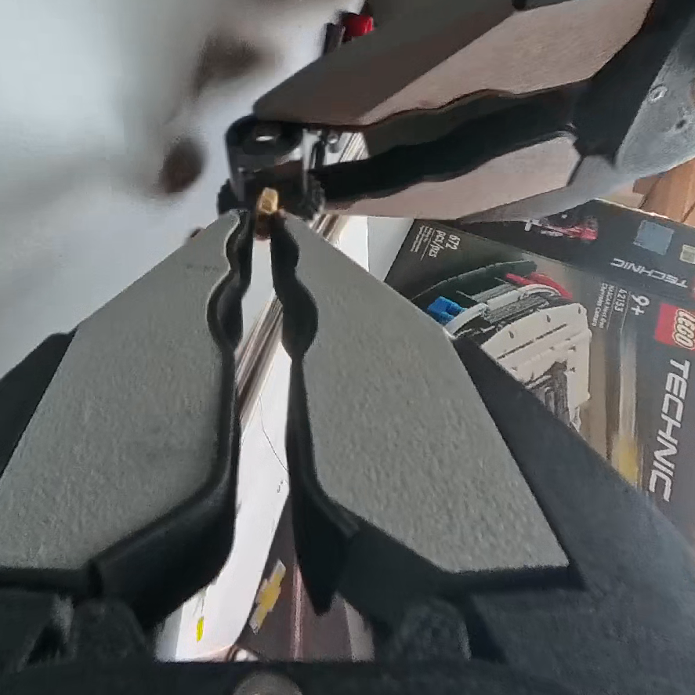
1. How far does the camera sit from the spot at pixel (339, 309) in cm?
10.3
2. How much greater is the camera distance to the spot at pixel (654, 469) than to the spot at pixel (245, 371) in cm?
23.0
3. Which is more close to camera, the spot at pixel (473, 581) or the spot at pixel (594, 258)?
spot at pixel (473, 581)
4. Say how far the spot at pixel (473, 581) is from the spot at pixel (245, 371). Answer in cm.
19.9
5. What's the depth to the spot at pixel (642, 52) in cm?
17.7
